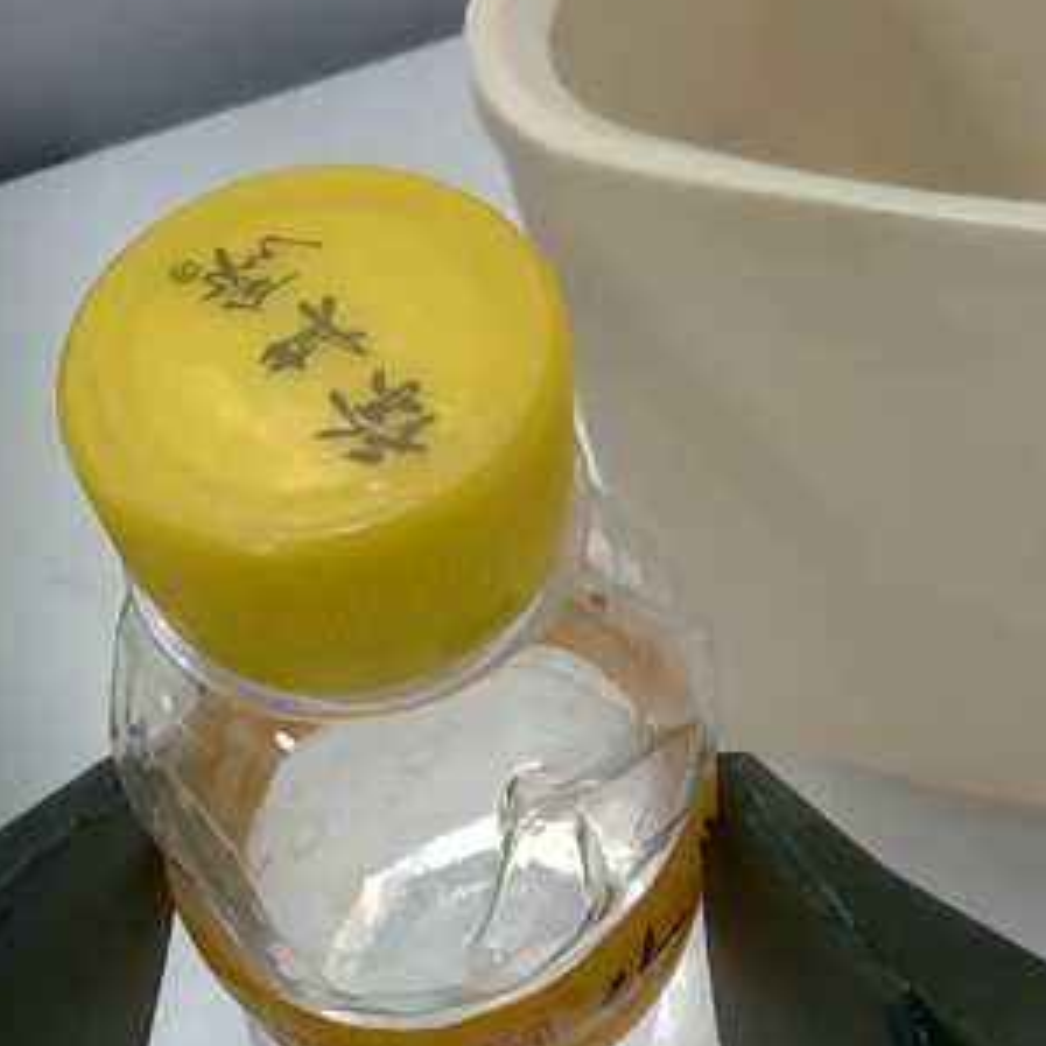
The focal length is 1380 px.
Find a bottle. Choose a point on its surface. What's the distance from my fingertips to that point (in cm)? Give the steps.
Where the fingertips would meet: at (438, 779), depth ≈ 14.9 cm
Bottle: at (418, 743), depth ≈ 10.5 cm
Forward = object depth − fingertip depth = 10.5 − 14.9 = -4.4 cm
Right of the fingertips ≈ 0.0 cm
Down from the fingertips ≈ -0.8 cm
Total distance = √(forward² + right² + down²) = √((-4.4)² + 0.0² + (-0.8)²) = 4.5 cm
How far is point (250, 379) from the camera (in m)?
0.085
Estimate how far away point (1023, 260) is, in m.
0.222
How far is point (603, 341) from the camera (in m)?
0.296
